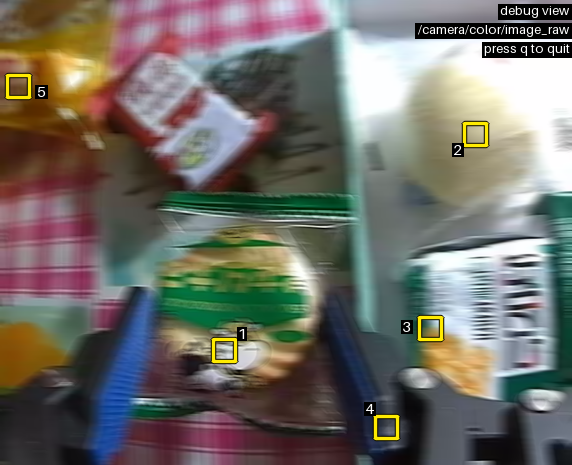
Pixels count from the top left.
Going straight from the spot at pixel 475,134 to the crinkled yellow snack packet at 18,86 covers 0.202 meters.
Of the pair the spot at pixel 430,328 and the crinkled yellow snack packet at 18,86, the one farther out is the crinkled yellow snack packet at 18,86.
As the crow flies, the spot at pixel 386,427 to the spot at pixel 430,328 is 0.066 meters.
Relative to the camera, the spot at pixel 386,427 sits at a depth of 0.073 meters.
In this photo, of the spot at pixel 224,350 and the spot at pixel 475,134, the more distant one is the spot at pixel 475,134.
